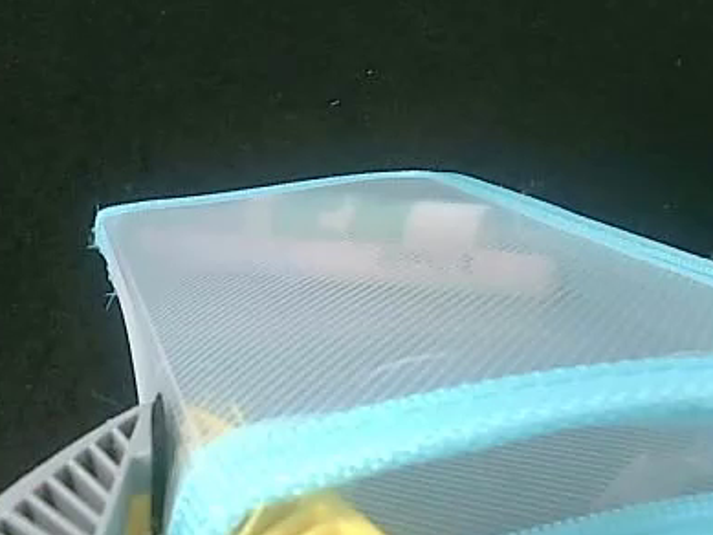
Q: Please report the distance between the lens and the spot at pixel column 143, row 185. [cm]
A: 33.0 centimetres
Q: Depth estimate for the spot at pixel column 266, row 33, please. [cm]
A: 37.2 centimetres
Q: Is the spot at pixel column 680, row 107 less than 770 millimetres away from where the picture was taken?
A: yes
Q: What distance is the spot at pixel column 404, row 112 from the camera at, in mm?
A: 355 millimetres
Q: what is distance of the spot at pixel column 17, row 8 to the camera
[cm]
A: 37.1 centimetres
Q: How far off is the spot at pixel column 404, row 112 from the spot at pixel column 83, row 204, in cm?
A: 13.7 centimetres
